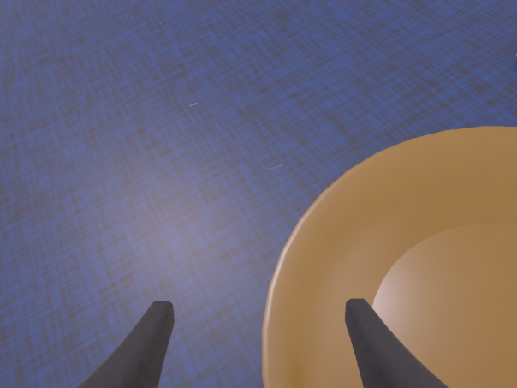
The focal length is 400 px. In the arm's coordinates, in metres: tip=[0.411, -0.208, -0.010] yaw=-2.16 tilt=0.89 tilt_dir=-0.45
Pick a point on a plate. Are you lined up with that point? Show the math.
Plate: at (416, 269)
Spot straight below the gripper: (275, 337)
Error right in the picture ≈ 0.071 m
Error up in the picture ≈ 0.034 m
Picture right, in the arm's axes = (cos(yaw), sin(yaw)) = (cos(-2.16), sin(-2.16)) = (-0.556, -0.831)
Picture up, in the arm's axes = (-sin(yaw), cos(yaw)) = (0.831, -0.556)
Move = error right × picture right + error up × picture up = 0.071 × (-0.556, -0.831) + 0.034 × (0.831, -0.556) = (-0.011, -0.078) m
New position = tip + move = (0.411, -0.208) + (-0.011, -0.078) = (0.400, -0.286) m
Distance to move = √((-0.011)² + (-0.078)²) = 0.079 m
Lined up (within 0.02 m)? 0.079 ≥ 0.02, so no
